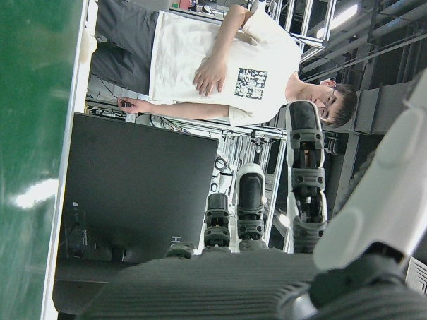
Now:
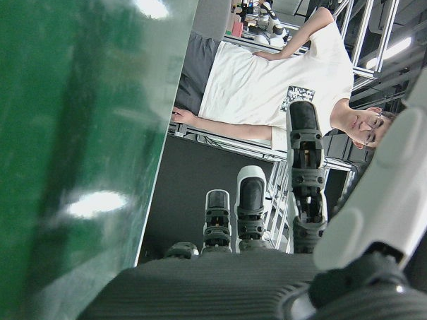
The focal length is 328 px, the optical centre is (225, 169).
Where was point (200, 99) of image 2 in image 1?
[148, 77]
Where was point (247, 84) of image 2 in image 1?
[195, 59]
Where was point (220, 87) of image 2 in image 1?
[167, 64]
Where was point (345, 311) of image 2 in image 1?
on the gripper
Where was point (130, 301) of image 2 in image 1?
on the gripper
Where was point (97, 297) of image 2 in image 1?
on the gripper
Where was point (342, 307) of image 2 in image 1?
on the gripper
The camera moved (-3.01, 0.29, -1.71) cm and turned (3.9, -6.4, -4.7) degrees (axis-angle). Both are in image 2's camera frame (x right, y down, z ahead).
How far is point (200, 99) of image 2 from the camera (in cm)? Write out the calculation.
Same point in image 1: (148, 77)
Lens distortion: small
Without the rotation = (148, 77) rotated by (-3.9, 6.4, 4.7) degrees = (193, 98)
Disparity in x = 193 - 200 = -7 px, too small to triangulate
Depth by eye ≈ 148.1 cm
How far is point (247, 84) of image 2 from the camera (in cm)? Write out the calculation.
Same point in image 1: (195, 59)
Lens distortion: small
Without the rotation = (195, 59) rotated by (-3.9, 6.4, 4.7) degrees = (240, 83)
Disparity in x = 240 - 247 = -7 px, too small to triangulate
Depth by eye ≈ 142.3 cm
